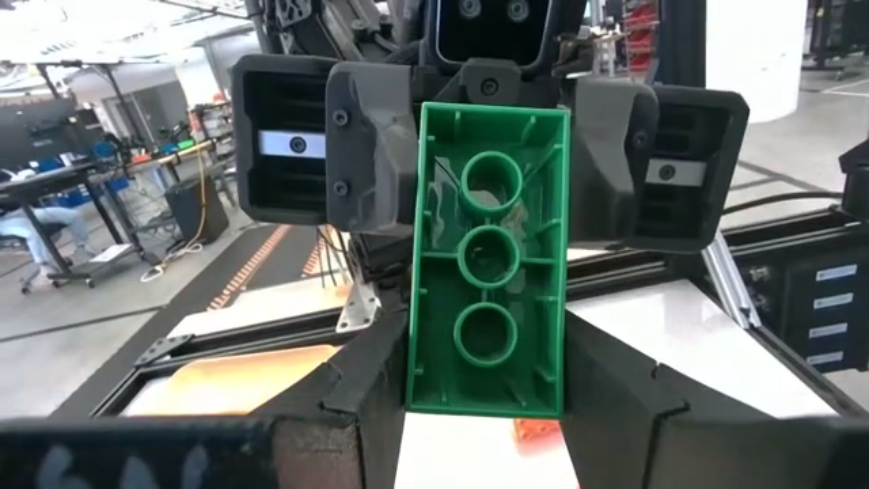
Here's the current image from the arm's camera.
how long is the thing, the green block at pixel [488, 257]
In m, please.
0.065 m

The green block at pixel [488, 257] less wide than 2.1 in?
yes

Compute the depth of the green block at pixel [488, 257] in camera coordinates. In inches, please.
3.9 in

